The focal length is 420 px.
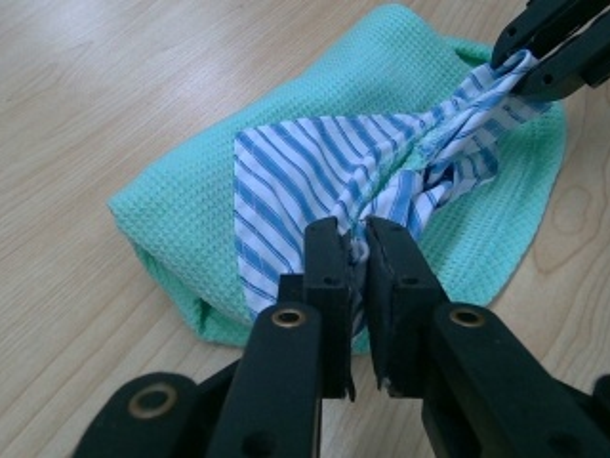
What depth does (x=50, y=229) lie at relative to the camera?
181 mm

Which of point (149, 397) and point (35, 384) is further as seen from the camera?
point (35, 384)

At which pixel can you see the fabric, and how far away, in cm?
(359, 237), 10.3 cm

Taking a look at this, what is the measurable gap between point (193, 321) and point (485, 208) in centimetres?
11.8

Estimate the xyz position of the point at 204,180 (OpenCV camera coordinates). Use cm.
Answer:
(-3.4, -1.7, 14.2)

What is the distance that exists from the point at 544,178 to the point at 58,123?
0.771 feet

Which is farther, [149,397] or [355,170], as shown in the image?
[355,170]

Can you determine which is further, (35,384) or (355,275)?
(35,384)

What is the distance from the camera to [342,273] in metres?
0.08

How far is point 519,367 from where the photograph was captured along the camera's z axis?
0.187 ft

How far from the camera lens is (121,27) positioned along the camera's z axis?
0.857 ft

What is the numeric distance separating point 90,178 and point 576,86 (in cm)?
20.1

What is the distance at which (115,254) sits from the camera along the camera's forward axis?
170 mm

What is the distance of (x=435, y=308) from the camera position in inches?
2.87

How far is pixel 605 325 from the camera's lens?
5.29 inches

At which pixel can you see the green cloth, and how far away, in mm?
(191, 208), 137 mm

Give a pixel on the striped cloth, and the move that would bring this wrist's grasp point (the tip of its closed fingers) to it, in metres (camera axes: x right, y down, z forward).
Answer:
(325,176), offset (-0.003, -0.027, 0.042)

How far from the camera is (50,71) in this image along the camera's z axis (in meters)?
0.24

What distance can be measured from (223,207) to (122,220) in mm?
33

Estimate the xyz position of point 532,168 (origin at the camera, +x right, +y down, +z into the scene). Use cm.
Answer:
(9.3, -2.5, 16.8)
